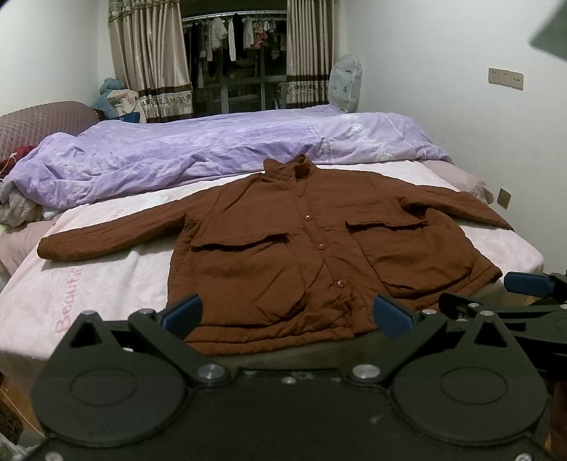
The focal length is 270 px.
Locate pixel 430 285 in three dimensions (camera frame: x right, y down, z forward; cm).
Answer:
(20.0, 7.7, 34.0)

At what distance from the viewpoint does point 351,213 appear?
0.54 meters

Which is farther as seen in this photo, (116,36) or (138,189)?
(116,36)

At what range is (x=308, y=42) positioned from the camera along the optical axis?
7.566 feet

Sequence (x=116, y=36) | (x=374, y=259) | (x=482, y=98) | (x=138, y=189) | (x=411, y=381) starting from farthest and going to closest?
(x=116, y=36)
(x=482, y=98)
(x=138, y=189)
(x=374, y=259)
(x=411, y=381)

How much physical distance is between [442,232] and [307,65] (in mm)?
2671

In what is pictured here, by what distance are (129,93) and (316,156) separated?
2.33 m

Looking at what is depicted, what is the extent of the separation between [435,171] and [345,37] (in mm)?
2491

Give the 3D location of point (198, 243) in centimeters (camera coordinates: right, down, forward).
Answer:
(-16.1, 2.1, 44.8)

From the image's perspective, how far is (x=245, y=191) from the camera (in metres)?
0.65

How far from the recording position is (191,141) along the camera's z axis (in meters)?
0.98

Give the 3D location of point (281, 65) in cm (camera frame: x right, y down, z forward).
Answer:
(-13.0, -225.9, 311.1)

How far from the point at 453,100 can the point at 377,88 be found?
38.12 inches

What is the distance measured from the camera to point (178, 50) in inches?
78.83

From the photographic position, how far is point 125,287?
0.39 m

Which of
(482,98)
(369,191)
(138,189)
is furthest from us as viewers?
(482,98)

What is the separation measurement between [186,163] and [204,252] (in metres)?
0.48

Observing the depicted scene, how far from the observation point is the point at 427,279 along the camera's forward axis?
1.152 ft

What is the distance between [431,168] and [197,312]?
3.110ft

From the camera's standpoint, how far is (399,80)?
1772 millimetres

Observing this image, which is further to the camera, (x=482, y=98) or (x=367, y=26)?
(x=367, y=26)

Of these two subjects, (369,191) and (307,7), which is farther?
(307,7)

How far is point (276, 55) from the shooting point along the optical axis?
2942 millimetres
